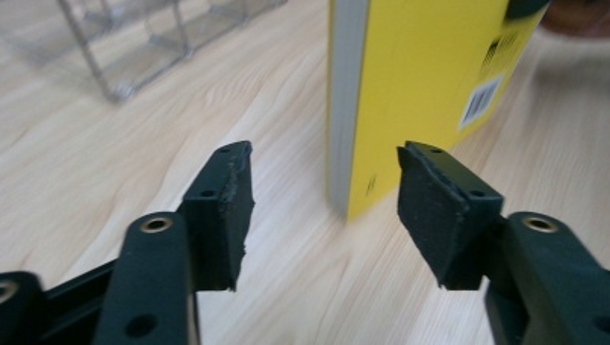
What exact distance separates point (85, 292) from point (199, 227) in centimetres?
2.5

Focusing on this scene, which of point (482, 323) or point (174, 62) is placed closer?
point (482, 323)

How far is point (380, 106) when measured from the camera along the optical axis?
0.140 metres

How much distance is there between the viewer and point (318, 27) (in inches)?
13.14

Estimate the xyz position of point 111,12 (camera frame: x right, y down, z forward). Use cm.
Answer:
(-20.3, -16.8, 34.3)

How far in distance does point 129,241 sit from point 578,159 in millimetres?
270

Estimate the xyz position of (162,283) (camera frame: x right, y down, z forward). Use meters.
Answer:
(-0.024, 0.019, 0.055)

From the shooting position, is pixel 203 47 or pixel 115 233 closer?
pixel 115 233

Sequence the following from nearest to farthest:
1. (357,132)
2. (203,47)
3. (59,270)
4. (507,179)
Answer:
(357,132) < (59,270) < (507,179) < (203,47)

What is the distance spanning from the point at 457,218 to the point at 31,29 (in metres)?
0.416

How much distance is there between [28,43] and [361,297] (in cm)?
36.5

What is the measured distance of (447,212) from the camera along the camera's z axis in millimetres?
78

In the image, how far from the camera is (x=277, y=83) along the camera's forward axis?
0.879 ft

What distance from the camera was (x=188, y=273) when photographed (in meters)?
0.060

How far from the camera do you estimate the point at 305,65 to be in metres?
0.287

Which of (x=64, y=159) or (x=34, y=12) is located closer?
(x=64, y=159)

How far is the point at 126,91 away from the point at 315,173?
0.166 meters

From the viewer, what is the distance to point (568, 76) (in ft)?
0.939

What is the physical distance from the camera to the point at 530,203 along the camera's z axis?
195 millimetres

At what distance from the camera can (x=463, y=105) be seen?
0.645 feet

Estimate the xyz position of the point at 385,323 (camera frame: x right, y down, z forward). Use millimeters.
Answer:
(37, 69, 150)

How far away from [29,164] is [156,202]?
92 mm

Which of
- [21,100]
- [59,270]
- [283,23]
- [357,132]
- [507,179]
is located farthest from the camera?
[283,23]
